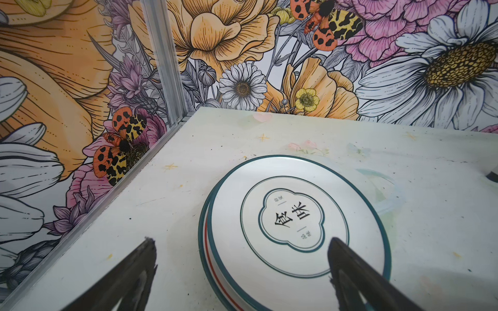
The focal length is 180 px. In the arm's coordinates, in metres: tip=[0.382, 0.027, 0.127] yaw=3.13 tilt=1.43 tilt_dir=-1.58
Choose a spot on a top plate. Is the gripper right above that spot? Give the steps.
Top plate: pixel (282, 204)
Going straight down, the gripper lands at: (242, 300)
Offset right in the image ~ 0.050 m
Offset up in the image ~ 0.091 m
Image right, in the arm's axes = (cos(yaw), sin(yaw)) = (cos(3.13), sin(3.13)) = (-1.000, 0.012)
Image up, in the arm's axes = (-sin(yaw), cos(yaw)) = (-0.012, -1.000)
Move = offset right * image right + offset up * image up = 0.050 * (-1.000, 0.012) + 0.091 * (-0.012, -1.000) = (-0.051, -0.090) m
Target = tip + move = (0.382, 0.027) + (-0.051, -0.090) = (0.331, -0.063) m
Length of the move = sqrt((-0.051)**2 + (-0.090)**2) = 0.103 m
Lined up (within 0.02 m)? 0.103 >= 0.02, so no
